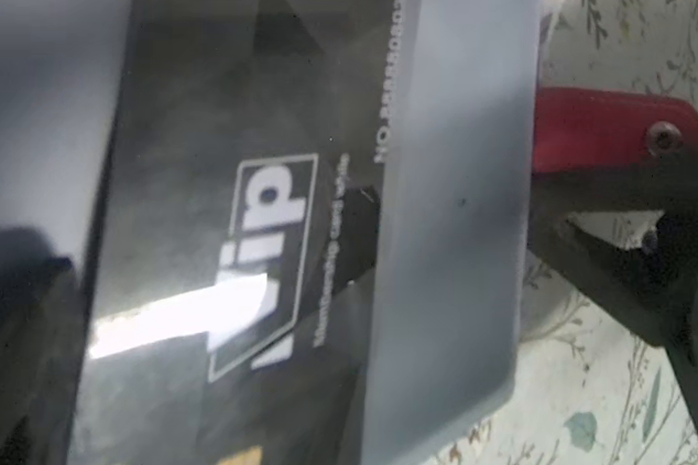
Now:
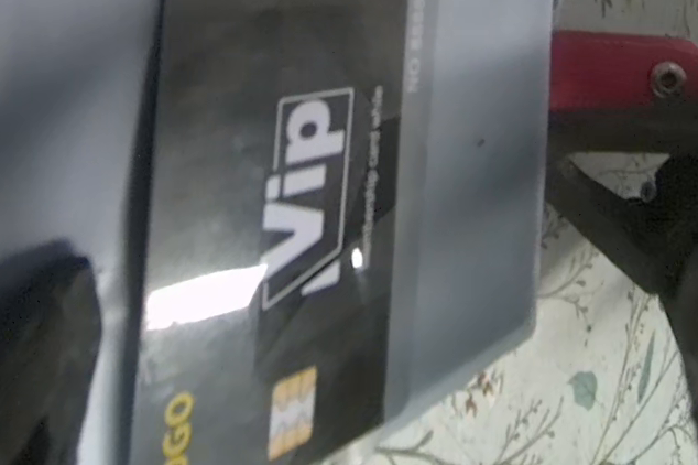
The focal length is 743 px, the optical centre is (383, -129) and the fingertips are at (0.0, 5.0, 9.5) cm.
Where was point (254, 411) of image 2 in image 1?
out of view
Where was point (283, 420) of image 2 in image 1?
out of view
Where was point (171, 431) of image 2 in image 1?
out of view
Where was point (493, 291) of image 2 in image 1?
[471, 352]
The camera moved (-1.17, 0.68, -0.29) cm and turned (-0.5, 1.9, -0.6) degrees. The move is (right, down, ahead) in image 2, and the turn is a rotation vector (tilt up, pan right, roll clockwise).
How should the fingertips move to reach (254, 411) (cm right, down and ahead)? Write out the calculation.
In image 1: out of view, so can't triangulate
Depth ≈ 10.7 cm
Right of the camera ≈ -1.9 cm
Down from the camera ≈ 7.3 cm
Offset = (right, down, depth) − fingertips = (-1.9, 7.3, 10.7) − (0.0, 5.0, 9.5) = (-1.9, 2.3, 1.2) cm
Between the fingers? no
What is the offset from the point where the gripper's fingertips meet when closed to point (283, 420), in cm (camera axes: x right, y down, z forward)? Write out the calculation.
In image 1: out of view, so can't triangulate
Depth ≈ 11.1 cm
Right of the camera ≈ -1.5 cm
Down from the camera ≈ 7.7 cm
Offset = (right, down, depth) − fingertips = (-1.5, 7.7, 11.1) − (0.0, 5.0, 9.5) = (-1.5, 2.7, 1.6) cm
Between the fingers? no
